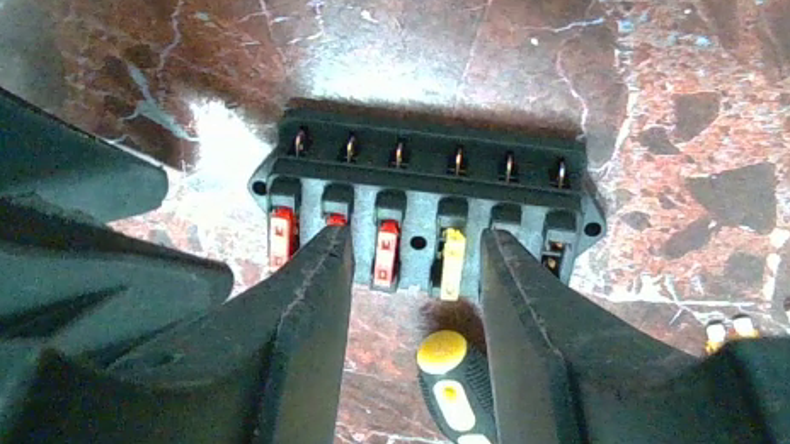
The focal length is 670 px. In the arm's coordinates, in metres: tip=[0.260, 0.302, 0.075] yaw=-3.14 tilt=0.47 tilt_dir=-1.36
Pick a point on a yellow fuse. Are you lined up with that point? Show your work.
Yellow fuse: at (455, 237)
Where the gripper would land: (419, 146)
Error right in the image: about 0.012 m
Error up in the image: about -0.016 m
Image right, in the arm's axes = (cos(yaw), sin(yaw)) = (cos(-3.14), sin(-3.14)) = (-1.000, -0.002)
Image up, in the arm's axes = (-sin(yaw), cos(yaw)) = (0.002, -1.000)
Move = error right * image right + error up * image up = 0.012 * (-1.000, -0.002) + (-0.016) * (0.002, -1.000) = (-0.012, 0.016) m
New position = tip + move = (0.260, 0.302) + (-0.012, 0.016) = (0.248, 0.318) m
Length of the move = sqrt((-0.012)^2 + 0.016^2) = 0.02000 m
Lined up (within 0.02 m)? 0.02000 >= 0.02, so no
